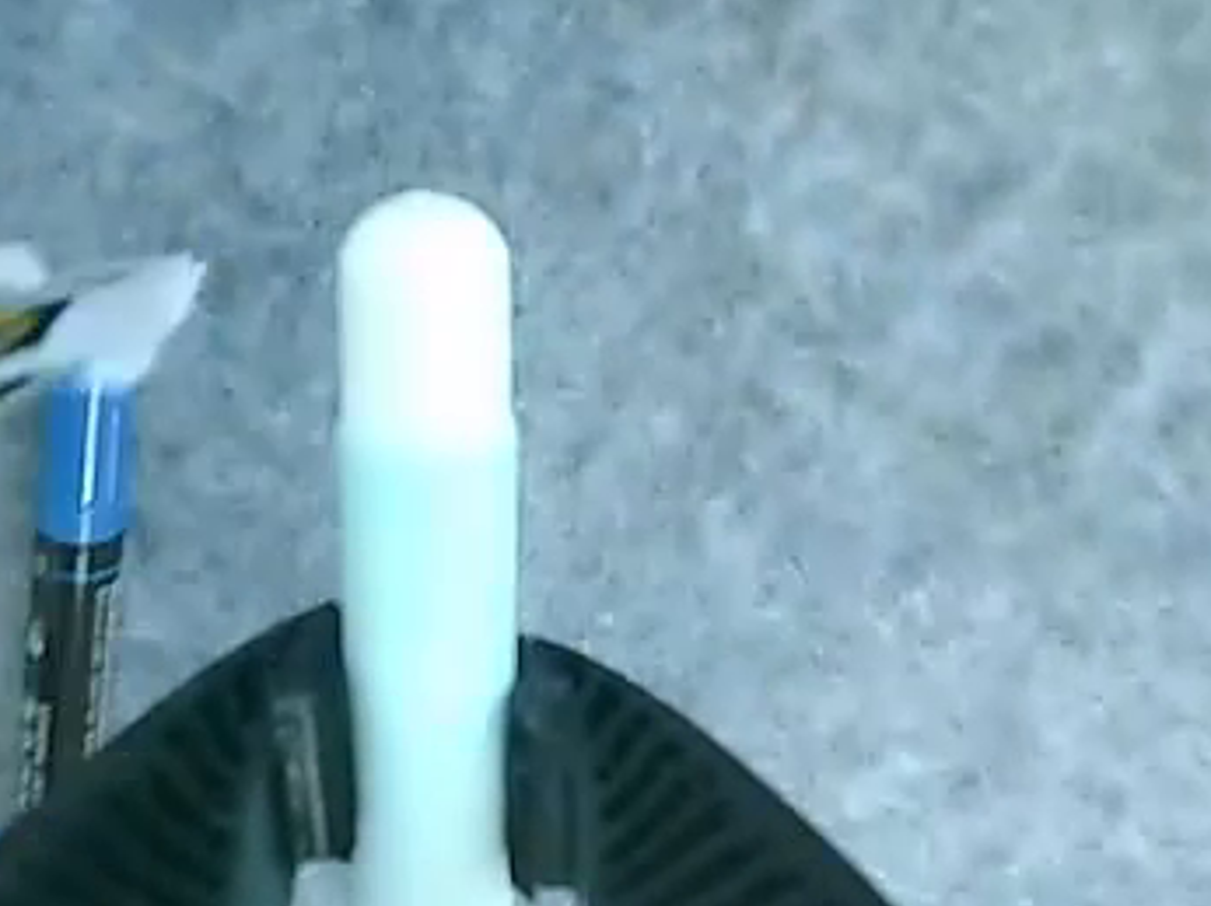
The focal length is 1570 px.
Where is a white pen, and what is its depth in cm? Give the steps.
Position in the image: (421, 463)
Opposite edges: (348, 694), (509, 694)
Span in the image = 509 - 348 = 161 px
Real span: about 1.3 cm
Distance from the camera = focal length * real span / span in the image = 1570 * 1.3 / 161 = 12.7 cm
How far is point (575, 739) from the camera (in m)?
0.12
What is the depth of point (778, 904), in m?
0.10
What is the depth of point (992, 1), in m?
0.16
